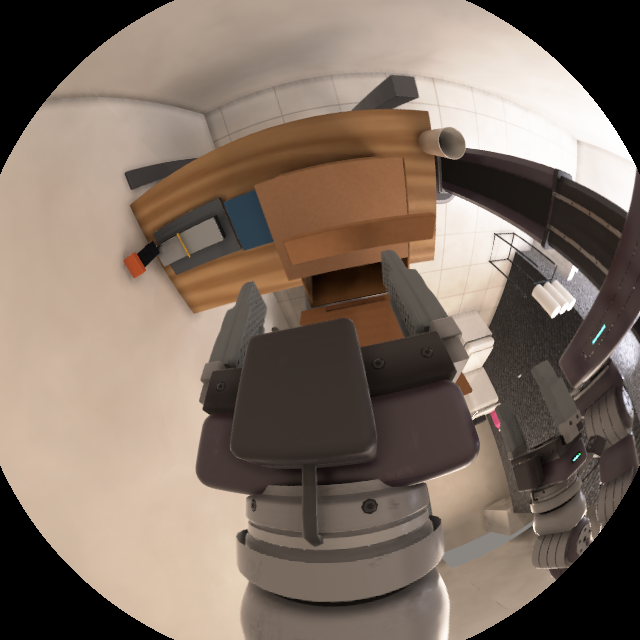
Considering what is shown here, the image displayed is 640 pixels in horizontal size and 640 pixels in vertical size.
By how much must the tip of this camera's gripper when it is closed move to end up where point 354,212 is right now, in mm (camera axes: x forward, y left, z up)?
(140, -54, 136)

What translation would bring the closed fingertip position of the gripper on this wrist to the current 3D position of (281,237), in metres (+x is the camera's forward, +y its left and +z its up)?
(0.163, 0.061, 0.103)

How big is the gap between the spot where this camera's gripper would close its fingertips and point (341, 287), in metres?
0.309

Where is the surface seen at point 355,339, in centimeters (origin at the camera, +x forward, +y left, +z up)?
(5.1, -0.9, -0.5)

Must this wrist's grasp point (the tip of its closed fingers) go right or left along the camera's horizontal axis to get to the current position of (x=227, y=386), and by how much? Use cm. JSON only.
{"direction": "left", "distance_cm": 3.6}

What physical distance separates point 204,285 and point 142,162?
1.528 ft

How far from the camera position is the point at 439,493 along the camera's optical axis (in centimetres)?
197.7

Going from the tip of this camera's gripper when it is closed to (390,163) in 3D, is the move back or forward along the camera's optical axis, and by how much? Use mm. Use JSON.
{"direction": "forward", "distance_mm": 84}

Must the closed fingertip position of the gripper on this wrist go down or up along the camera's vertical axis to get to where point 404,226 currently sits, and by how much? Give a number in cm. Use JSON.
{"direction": "up", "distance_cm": 4.1}

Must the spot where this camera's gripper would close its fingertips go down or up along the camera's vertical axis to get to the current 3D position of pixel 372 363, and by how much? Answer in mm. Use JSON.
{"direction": "down", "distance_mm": 44}

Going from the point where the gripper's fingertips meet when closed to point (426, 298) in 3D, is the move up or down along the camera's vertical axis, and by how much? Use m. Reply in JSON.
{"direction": "down", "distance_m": 0.019}

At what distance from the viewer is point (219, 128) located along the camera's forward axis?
714mm

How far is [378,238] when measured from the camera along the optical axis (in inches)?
5.83

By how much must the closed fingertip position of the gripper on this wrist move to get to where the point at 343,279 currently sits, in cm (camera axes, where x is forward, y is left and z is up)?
(32.3, -5.4, 6.3)

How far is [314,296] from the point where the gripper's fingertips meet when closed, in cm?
30.2

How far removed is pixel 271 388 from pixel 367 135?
483 millimetres

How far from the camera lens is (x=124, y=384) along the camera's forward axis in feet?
0.974

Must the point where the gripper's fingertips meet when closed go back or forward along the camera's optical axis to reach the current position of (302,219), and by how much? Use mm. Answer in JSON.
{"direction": "forward", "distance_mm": 144}

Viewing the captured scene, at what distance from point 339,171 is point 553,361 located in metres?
2.080

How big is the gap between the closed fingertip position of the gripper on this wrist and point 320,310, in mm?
267
